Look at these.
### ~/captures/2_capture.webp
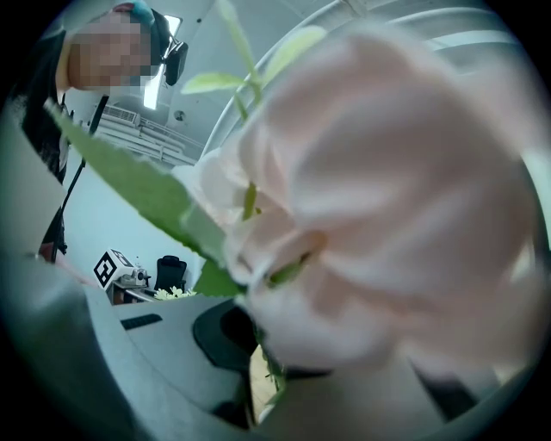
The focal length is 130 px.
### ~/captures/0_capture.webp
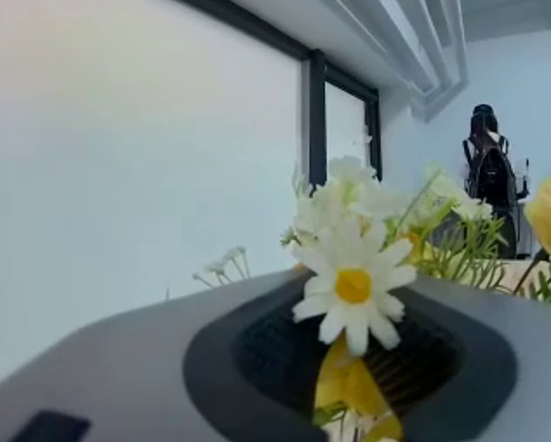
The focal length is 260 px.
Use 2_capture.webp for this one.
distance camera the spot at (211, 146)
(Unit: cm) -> 93.5 centimetres
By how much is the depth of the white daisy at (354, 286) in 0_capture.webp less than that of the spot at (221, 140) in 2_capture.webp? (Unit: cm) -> 78.7 centimetres
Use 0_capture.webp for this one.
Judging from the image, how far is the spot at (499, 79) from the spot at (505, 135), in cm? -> 61.4 centimetres
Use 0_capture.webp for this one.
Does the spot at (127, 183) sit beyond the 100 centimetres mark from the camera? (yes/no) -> no
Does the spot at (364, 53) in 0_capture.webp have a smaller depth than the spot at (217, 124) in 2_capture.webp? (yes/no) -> no
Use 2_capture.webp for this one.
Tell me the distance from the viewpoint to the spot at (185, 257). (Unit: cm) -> 203.6 centimetres
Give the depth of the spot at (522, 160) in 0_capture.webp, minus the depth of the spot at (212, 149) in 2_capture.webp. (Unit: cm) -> 82.1 centimetres
